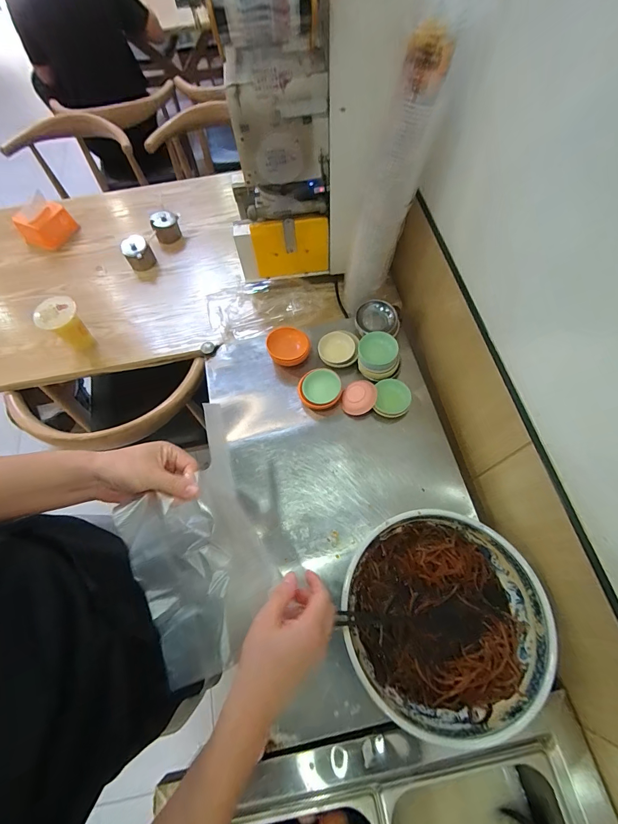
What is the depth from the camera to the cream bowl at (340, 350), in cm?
84.1
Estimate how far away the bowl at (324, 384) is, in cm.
80.4
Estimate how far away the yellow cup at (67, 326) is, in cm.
89.7
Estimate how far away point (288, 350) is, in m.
0.82
